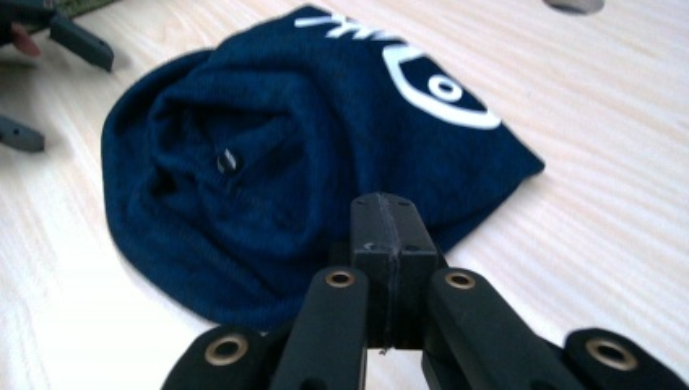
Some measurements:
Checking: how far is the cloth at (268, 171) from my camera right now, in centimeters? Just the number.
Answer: 17.4
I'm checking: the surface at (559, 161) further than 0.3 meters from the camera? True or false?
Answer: false
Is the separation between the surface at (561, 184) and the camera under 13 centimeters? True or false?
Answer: false
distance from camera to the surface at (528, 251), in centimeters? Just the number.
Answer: 17.7
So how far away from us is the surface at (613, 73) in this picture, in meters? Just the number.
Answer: 0.237
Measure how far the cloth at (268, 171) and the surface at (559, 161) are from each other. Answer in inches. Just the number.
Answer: 6.4
